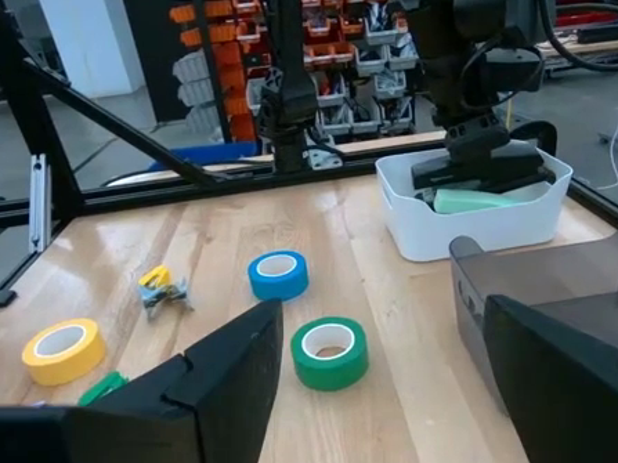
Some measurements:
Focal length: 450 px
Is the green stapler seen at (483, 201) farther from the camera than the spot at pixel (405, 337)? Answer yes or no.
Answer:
yes
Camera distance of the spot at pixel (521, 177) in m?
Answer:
0.501 m
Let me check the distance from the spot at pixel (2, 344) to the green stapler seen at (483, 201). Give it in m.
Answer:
0.516 m
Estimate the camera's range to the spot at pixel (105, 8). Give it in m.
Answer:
4.867 m
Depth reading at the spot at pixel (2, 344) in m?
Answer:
0.462 m
